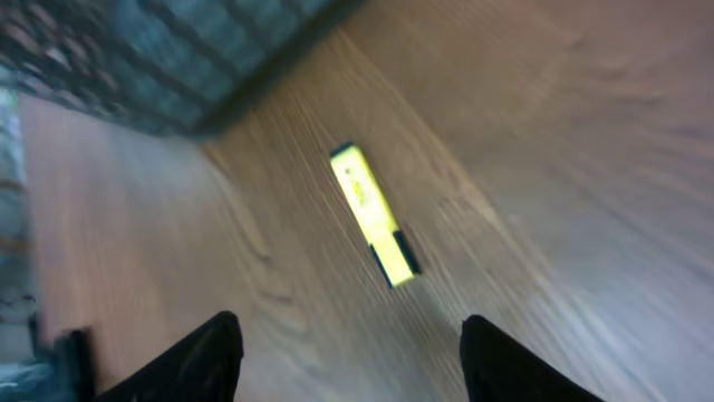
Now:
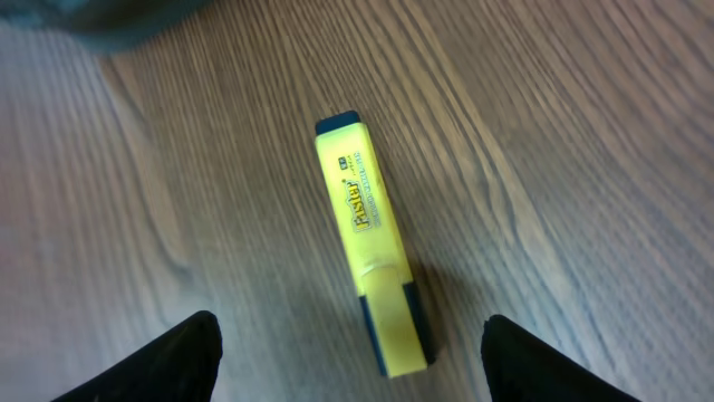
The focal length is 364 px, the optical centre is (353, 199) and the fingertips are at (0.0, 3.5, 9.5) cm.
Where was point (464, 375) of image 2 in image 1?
[441, 279]
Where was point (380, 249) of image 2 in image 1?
[377, 215]
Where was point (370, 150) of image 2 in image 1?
[363, 160]
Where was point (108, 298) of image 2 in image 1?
[225, 283]
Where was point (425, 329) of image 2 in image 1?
[411, 257]
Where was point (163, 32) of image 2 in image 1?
[233, 125]
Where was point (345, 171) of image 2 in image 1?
[349, 175]
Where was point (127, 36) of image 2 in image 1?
[214, 130]
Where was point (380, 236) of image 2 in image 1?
[376, 207]
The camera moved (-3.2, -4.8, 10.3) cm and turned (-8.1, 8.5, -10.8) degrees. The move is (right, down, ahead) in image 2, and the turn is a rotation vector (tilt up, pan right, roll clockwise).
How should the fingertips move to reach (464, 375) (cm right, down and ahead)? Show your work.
Same point in image 1: (441, 279)
Lens distortion: small
Corrected for the turn = (441, 279) rotated by (8.1, -8.5, 10.8) degrees = (373, 235)
Disparity in y = 235 - 375 = -140 px
Pixels from centre = 235 - 199 = 36 px
Depth = (focal length * move down - pixels from centre * move ahead) / disparity = (364 * (-4.8) - 36 * 10.3) / (-140) = (-1747.2 - 370.8) / (-140) = -2118 / (-140) = 15.1 cm
Right of the camera = (x - centre x) * depth / focal length = (464 - 353) * 15.1 / 364 = 4.6 cm
Down from the camera = (y - centre y) * depth / focal length = (375 - 199) * 15.1 / 364 = 7.3 cm
From the fingertips = (right, down, depth) - fingertips = (4.6, 7.3, 15.1) - (0.0, 3.5, 9.5) = (4.6, 3.8, 5.6) cm
If I closed now, would that point be between the fingertips? no
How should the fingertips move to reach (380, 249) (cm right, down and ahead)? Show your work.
Same point in image 1: (377, 215)
Lens distortion: small
Corrected for the turn = (377, 215) rotated by (8.1, -8.5, 10.8) degrees = (325, 163)
Disparity in y = 163 - 249 = -86 px
Pixels from centre = 163 - 199 = -36 px
Depth = (focal length * move down - pixels from centre * move ahead) / disparity = (364 * (-4.8) - (-36) * 10.3) / (-86) = (-1747.2 - (-370.8)) / (-86) = -1376.4 / (-86) = 16.0 cm
Right of the camera = (x - centre x) * depth / focal length = (380 - 353) * 16.0 / 364 = 1.2 cm
Down from the camera = (y - centre y) * depth / focal length = (249 - 199) * 16.0 / 364 = 2.2 cm
From the fingertips = (right, down, depth) - fingertips = (1.2, 2.2, 16.0) - (0.0, 3.5, 9.5) = (1.2, -1.3, 6.5) cm
If I closed now, would that point be between the fingertips? no
